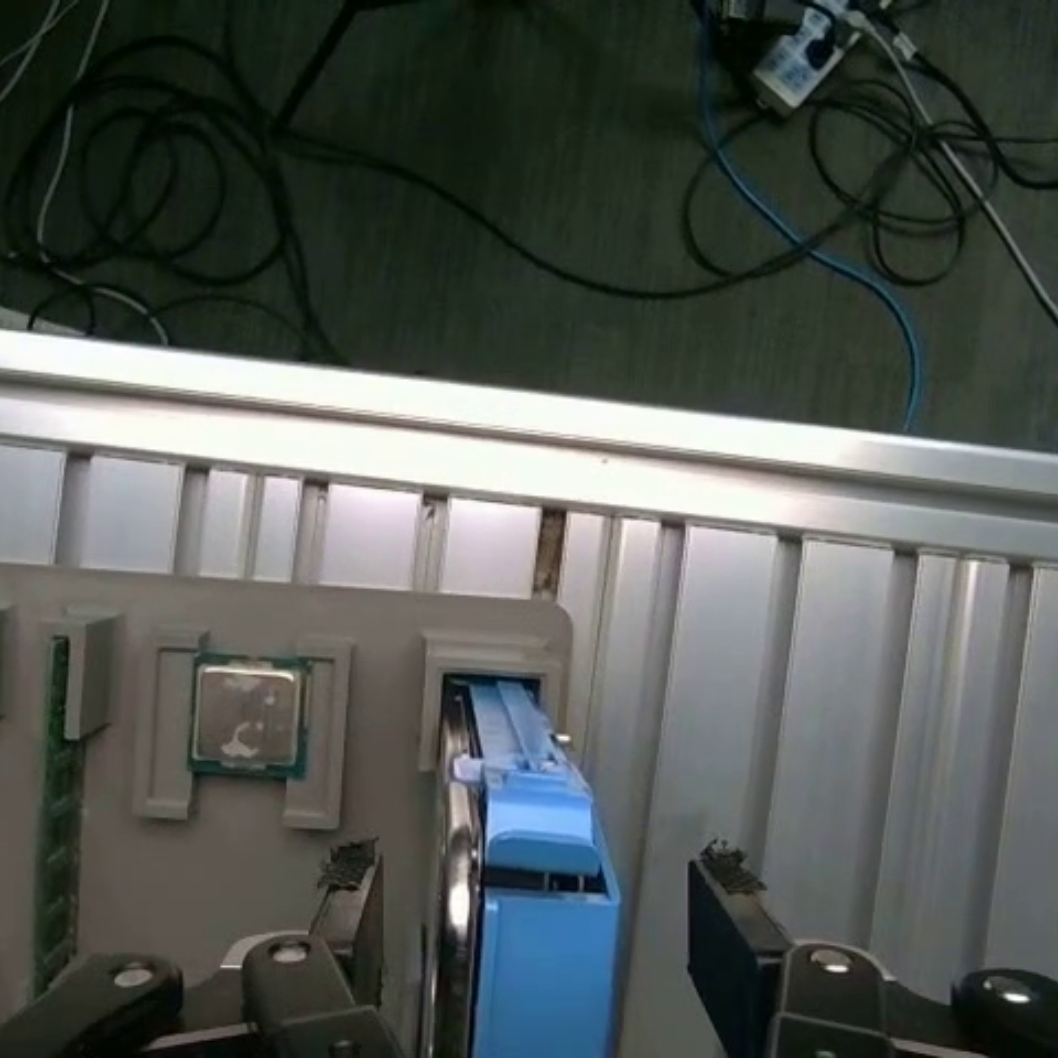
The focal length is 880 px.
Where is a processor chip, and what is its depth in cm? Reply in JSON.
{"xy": [245, 728], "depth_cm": 27.0}
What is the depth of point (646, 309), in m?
1.11
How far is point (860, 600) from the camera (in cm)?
29.2
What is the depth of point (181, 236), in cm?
111.3
